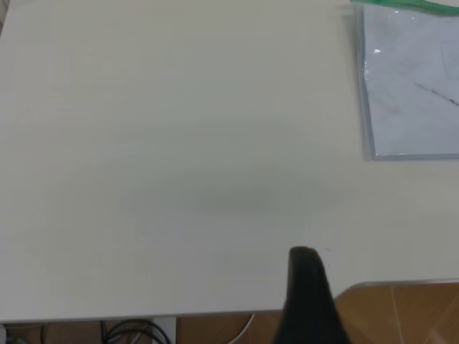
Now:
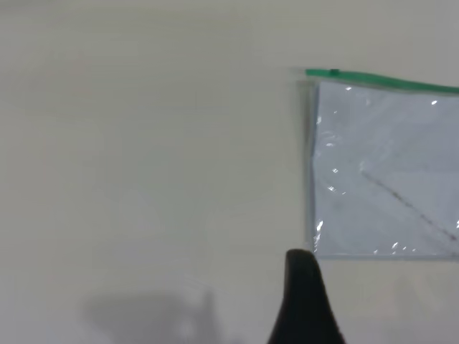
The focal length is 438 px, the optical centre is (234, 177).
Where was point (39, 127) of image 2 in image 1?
[111, 62]
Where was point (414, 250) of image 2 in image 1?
out of view
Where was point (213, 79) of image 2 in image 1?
[261, 16]
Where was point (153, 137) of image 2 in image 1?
[210, 65]
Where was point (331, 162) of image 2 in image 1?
[382, 75]
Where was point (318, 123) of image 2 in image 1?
[365, 43]
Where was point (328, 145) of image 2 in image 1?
[376, 61]
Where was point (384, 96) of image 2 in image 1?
[428, 17]
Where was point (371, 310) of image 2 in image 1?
[439, 203]
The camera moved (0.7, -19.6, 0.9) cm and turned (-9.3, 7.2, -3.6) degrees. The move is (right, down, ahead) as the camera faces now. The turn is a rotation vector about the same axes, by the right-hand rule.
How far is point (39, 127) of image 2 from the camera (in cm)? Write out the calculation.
In image 1: (111, 62)
Lens distortion: small
Without the rotation = (111, 62) rotated by (9.3, -7.2, 3.6) degrees = (50, -36)
Disparity in y = -36 - 127 = -163 px
Pixels from centre = -36 - 177 = -213 px
Depth = (focal length * move down - pixels from centre * move ahead) / disparity = (438 * (-19.6) - (-213) * 0.9) / (-163) = (-8584.8 - (-191.7)) / (-163) = -8393.1 / (-163) = 51.5 cm
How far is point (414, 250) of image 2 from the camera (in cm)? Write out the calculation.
In image 1: out of view, so can't triangulate
Depth by eye ~ 54.1 cm
